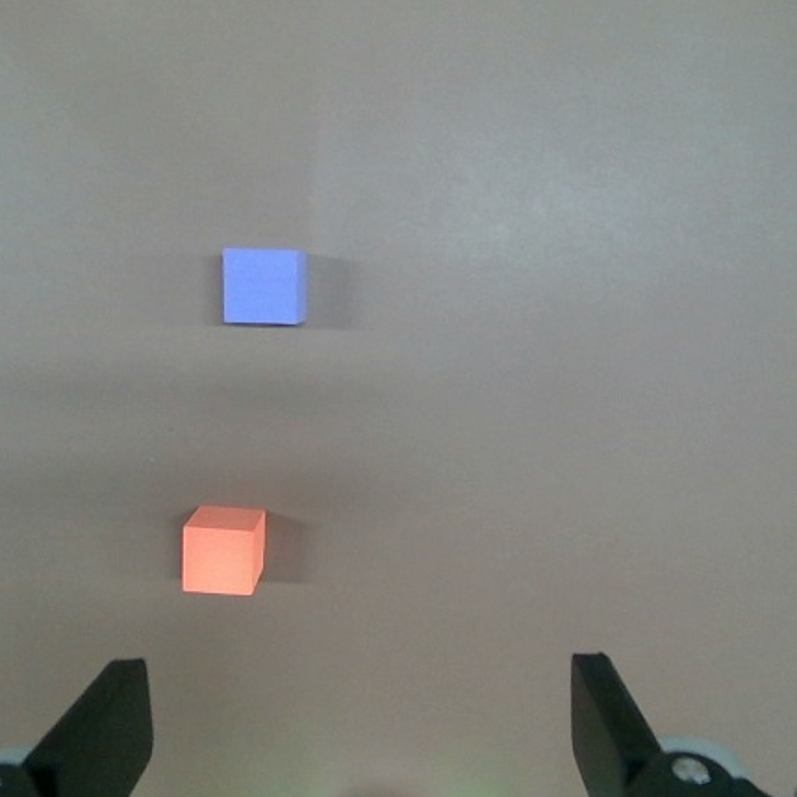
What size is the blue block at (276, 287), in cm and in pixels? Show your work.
True span ≈ 6.7 cm
Opposite edges: (223, 287), (306, 287)
Span in the image = 306 - 223 = 83 px
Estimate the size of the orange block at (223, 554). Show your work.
True span ≈ 7.5 cm
Opposite edges: (221, 592), (226, 508)
Span in the image = √((226 - 221)² + (592 - 508)²) = 84 px
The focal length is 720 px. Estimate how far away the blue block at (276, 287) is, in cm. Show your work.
Depth = focal length × true span / span in the image = 720 × 6.7 / 83 = 58.1 cm
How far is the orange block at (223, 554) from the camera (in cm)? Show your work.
Depth = focal length × true span / span in the image = 720 × 7.5 / 84 = 64.3 cm
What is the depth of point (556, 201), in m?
0.62
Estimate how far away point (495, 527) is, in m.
0.68
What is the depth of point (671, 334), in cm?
64.6
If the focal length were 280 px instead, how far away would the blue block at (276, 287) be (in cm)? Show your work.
Depth = focal length × true span / span in the image = 280 × 6.7 / 83 = 22.6 cm
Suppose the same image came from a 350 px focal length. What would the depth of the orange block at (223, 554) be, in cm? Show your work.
Depth = focal length × true span / span in the image = 350 × 7.5 / 84 = 31.2 cm
